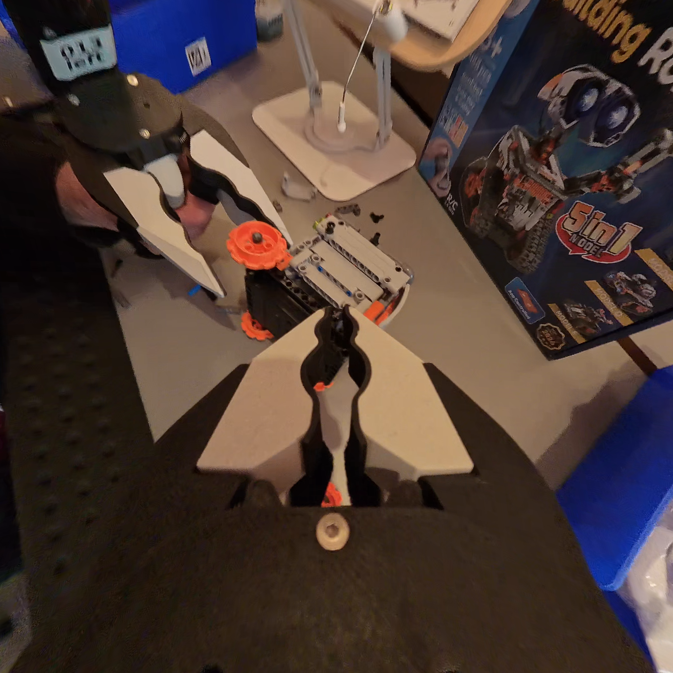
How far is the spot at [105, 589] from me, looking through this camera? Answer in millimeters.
45 millimeters
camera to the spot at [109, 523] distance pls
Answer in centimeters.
22.1 centimeters
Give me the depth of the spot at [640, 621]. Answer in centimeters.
18.0 centimeters
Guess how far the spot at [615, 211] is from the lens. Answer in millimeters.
222 millimeters
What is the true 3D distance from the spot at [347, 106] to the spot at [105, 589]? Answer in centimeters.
58.3 centimeters
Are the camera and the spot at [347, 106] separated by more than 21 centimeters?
Yes
